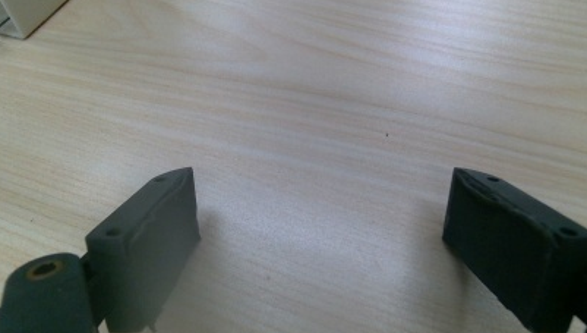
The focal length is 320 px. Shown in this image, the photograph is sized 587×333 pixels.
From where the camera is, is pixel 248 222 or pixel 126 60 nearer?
pixel 248 222

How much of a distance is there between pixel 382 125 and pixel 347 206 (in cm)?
3.8

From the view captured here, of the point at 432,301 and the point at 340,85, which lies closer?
the point at 432,301

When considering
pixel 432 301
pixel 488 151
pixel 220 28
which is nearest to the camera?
pixel 432 301

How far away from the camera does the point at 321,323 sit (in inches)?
3.59

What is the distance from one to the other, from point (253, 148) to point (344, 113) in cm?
3.9

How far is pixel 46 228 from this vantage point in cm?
10.4

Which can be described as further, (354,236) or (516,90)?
(516,90)

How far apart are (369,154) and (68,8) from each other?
0.168 m

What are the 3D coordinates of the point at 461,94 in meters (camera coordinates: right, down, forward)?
(0.071, -0.030, 0.134)

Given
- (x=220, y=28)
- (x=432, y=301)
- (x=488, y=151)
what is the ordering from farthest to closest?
(x=220, y=28) > (x=488, y=151) > (x=432, y=301)

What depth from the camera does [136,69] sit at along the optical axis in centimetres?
14.0

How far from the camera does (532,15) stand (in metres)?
0.159

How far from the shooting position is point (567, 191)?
11.2 cm

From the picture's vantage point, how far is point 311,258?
0.328ft

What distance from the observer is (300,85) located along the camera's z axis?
0.444 feet

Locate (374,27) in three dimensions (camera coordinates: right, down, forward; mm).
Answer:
(39, -67, 154)

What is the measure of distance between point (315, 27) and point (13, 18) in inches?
5.41

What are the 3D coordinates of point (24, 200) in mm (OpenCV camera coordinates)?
(-93, 12, 109)

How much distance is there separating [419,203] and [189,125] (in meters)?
0.090

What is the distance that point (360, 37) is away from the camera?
150 millimetres

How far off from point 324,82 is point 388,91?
2.7 cm

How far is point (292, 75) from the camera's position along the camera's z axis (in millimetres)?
138
